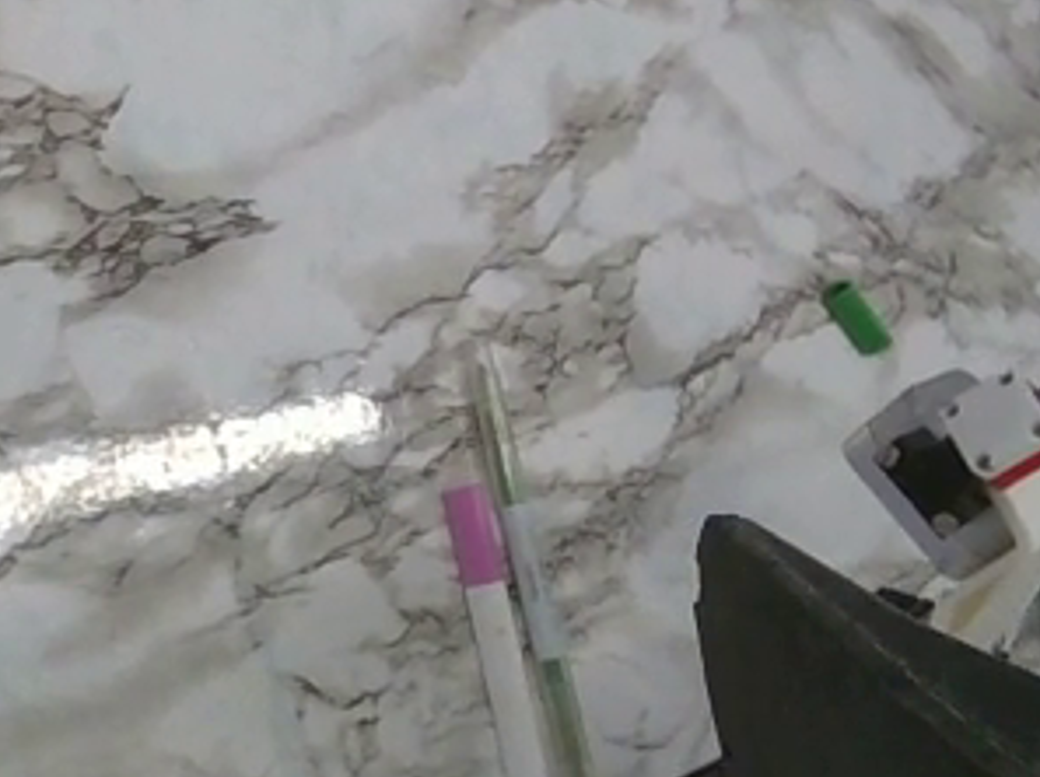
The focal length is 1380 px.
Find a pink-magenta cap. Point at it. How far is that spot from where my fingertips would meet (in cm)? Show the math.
Where the fingertips would meet: at (304, 550), depth: about 14.9 cm
Pink-magenta cap: at (474, 533), depth: about 41.8 cm
Forward = object depth - fingertip depth = 41.8 - 14.9 = 26.9 cm
Right of the fingertips: about 4.0 cm
Down from the fingertips: about 2.9 cm
Straight-line distance = sqrt(forward^2 + right^2 + down^2) = sqrt(26.9^2 + 4.0^2 + 2.9^2) = 27.3 cm
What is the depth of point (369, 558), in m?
0.405
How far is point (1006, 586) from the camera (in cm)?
30.1
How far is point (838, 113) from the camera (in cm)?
56.3
